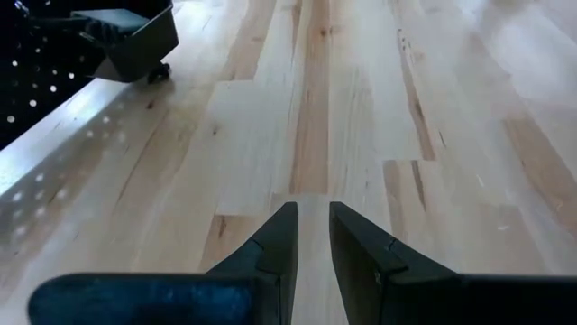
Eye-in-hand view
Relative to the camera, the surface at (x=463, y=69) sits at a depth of 12.1 in.
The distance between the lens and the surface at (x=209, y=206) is 9.1 in.
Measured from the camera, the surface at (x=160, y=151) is 11.0 in away.
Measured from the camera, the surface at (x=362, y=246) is 2.8 in away.
